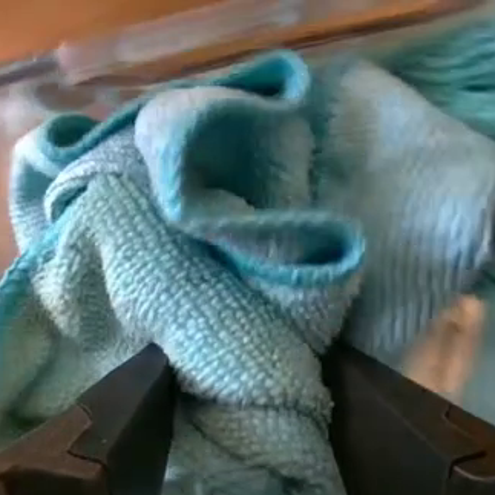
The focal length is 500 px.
Fingertips: closer than 1.1 centimeters to the teal microfiber towel at (242, 307)? Format: JSON Answer: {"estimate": false}
